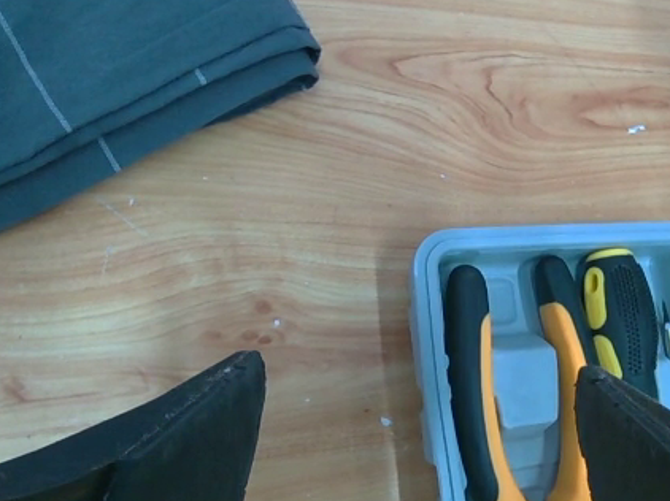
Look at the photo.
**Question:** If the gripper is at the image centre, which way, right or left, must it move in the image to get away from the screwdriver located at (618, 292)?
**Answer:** Left.

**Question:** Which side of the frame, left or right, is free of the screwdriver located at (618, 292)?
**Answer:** Left.

